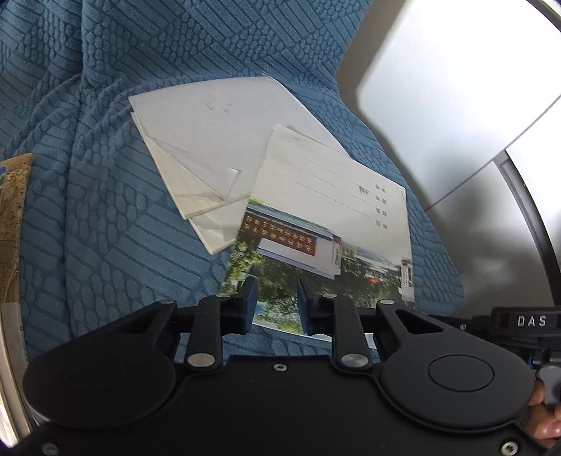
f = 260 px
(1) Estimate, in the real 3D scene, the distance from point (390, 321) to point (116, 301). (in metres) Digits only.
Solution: 0.154
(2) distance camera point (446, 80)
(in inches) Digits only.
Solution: 11.6
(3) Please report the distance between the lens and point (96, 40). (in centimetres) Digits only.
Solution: 17.3
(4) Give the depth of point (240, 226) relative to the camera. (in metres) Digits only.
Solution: 0.195
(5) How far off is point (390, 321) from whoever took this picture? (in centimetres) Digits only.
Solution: 7.7
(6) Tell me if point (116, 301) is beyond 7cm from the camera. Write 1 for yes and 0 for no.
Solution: 1
